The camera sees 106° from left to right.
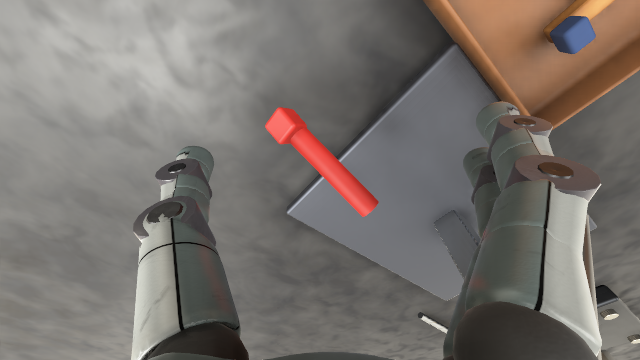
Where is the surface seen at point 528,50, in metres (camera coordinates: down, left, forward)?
(-0.082, -0.132, 0.154)

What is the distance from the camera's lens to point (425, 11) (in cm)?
14.4

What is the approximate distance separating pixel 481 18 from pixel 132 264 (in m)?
0.387

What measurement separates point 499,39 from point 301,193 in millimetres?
174

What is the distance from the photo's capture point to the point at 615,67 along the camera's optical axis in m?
0.151

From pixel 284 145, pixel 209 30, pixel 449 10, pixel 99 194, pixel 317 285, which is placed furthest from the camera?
pixel 317 285

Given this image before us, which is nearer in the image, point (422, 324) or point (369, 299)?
point (369, 299)

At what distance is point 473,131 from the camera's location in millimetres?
180

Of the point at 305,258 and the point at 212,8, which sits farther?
the point at 305,258

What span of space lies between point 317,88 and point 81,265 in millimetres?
331

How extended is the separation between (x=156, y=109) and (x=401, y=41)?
0.570 ft

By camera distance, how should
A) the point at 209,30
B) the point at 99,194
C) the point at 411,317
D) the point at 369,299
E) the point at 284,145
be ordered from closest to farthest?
1. the point at 209,30
2. the point at 284,145
3. the point at 99,194
4. the point at 369,299
5. the point at 411,317

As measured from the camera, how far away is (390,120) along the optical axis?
0.173 meters

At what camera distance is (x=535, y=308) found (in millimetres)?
38

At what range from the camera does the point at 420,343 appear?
1.398 ft

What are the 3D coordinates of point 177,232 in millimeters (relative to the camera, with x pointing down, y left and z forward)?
(16, 43, 73)

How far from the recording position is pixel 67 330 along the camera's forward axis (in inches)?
14.39

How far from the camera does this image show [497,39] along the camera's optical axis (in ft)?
0.493

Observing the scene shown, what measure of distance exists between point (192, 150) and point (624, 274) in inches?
20.29

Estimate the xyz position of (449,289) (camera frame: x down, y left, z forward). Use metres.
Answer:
(0.138, -0.163, 0.306)

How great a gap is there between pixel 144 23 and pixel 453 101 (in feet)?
0.658

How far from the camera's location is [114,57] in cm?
15.4

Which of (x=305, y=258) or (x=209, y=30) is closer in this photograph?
(x=209, y=30)
